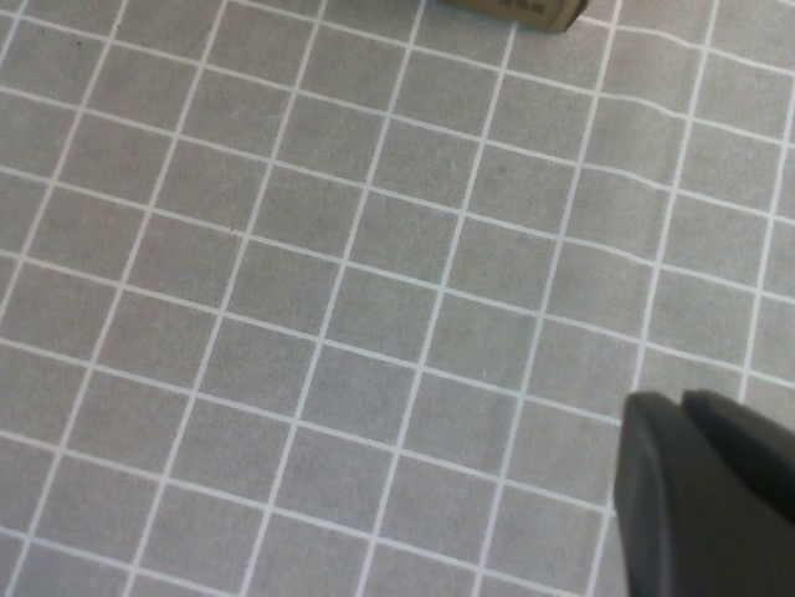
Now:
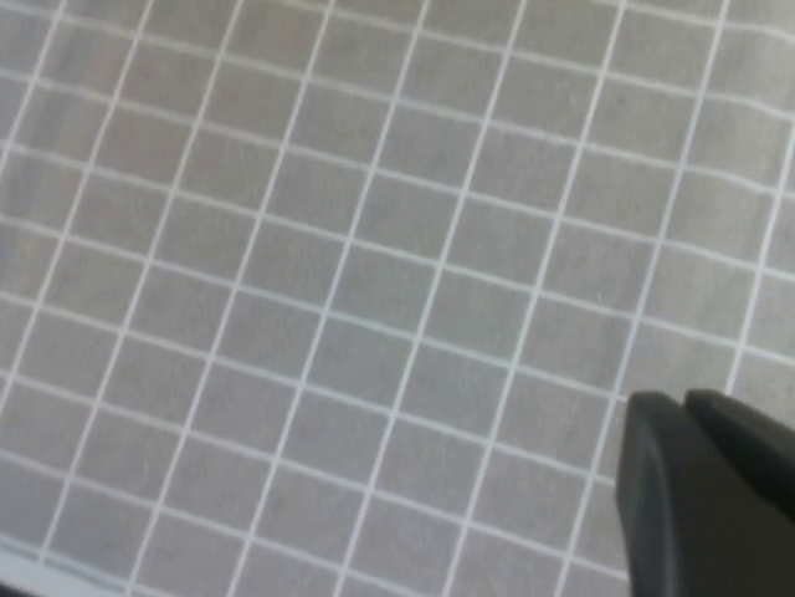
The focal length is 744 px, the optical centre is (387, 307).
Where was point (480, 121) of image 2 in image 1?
[362, 187]
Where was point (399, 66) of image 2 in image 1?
[277, 127]
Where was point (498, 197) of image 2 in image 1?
[381, 266]
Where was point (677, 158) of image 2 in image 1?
[560, 230]
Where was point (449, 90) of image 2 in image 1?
[330, 153]
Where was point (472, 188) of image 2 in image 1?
[354, 256]
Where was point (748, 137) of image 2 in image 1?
[628, 210]
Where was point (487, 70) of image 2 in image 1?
[369, 135]
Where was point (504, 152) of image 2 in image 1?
[388, 219]
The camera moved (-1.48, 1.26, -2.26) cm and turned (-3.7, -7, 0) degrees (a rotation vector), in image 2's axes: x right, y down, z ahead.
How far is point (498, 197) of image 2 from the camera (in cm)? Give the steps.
Match in image 1: (381, 266)
Lens distortion: small
Without the rotation = (381, 266) rotated by (3.7, 7, 0) degrees = (473, 217)
Shift in x = 473 - 498 = -25 px
Pixels from centre = 473 - 387 = 86 px
Depth = (focal length · move right - pixels from centre · move ahead) / shift = (744 · (-1.48) - 86 · (-2.26)) / (-25) = (-1101.12 - (-194.36)) / (-25) = -906.76 / (-25) = 36.3 cm
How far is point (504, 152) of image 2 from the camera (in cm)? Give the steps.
Match in image 1: (388, 219)
Lens distortion: small
Without the rotation = (388, 219) rotated by (3.7, 7, 0) degrees = (480, 169)
Shift in x = 480 - 504 = -24 px
Pixels from centre = 480 - 387 = 93 px
Depth = (focal length · move right - pixels from centre · move ahead) / shift = (744 · (-1.48) - 93 · (-2.26)) / (-24) = (-1101.12 - (-210.18)) / (-24) = -890.94 / (-24) = 37.1 cm
